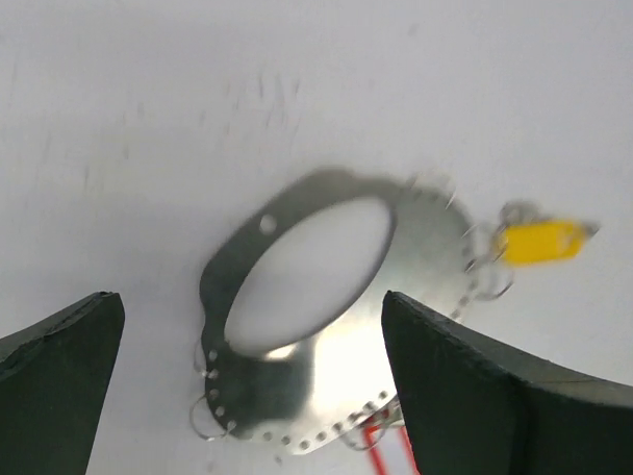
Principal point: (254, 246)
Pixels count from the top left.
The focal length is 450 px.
Prompt: Relative to the camera, what is the 3D location of the yellow-tagged key? Give three values in cm along the axes x right, y down, z forward.
Response: 16.8, -0.4, 25.3

Prompt: Output the position of the red tag relative to the camera: x, y, z in cm, axes x right, y down, z forward.
Response: 7.0, 10.9, 22.7

